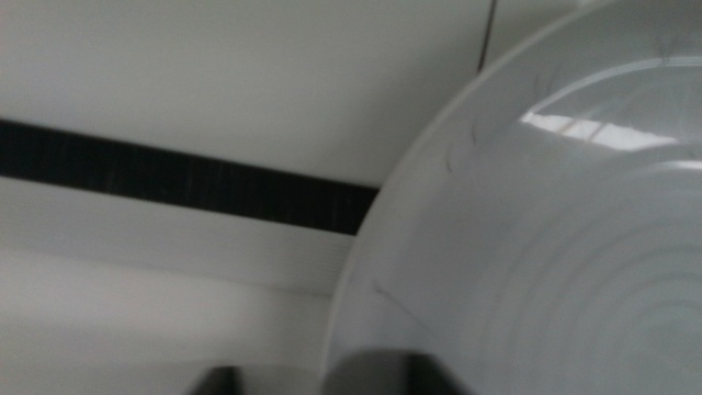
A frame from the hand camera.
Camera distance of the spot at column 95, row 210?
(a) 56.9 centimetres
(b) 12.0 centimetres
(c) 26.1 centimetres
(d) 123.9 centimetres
(b) 12.0 centimetres

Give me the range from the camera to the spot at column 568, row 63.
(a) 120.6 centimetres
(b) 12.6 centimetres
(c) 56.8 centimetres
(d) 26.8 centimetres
(b) 12.6 centimetres

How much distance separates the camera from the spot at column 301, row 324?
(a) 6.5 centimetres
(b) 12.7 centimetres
(b) 12.7 centimetres

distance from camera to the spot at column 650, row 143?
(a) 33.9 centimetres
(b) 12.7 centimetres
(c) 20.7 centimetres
(b) 12.7 centimetres

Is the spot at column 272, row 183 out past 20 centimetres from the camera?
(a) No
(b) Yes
(a) No

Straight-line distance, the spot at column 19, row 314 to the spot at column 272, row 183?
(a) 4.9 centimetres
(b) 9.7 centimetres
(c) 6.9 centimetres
(c) 6.9 centimetres

